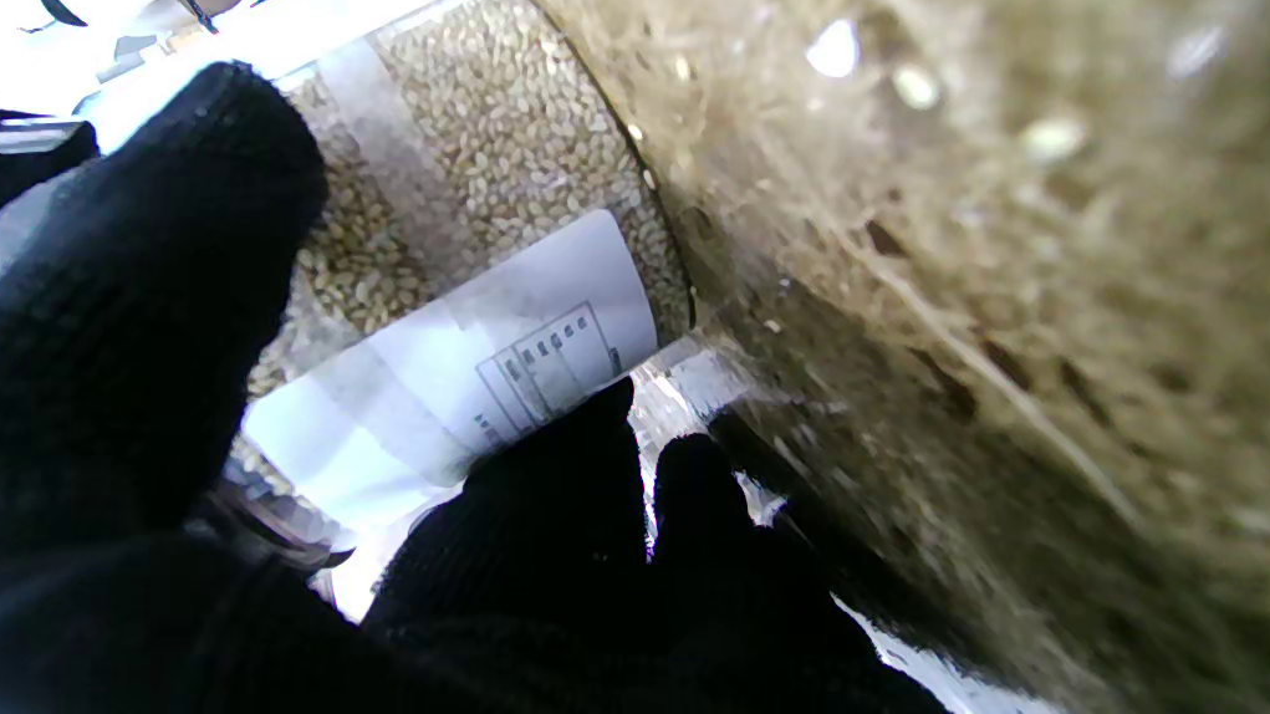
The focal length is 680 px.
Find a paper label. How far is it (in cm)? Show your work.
Position in the image: (485, 355)
Edge pixels: (291, 475), (642, 279)
Size in the image = √((642 − 291)² + (475 − 279)²) = 402 px
Real size ≈ 6.1 cm
Distance = focal length × real size ÷ size in the image = 680 × 6.1 ÷ 402 = 10.3 cm
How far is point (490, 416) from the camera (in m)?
0.109
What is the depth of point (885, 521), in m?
0.092
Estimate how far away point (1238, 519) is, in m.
0.040
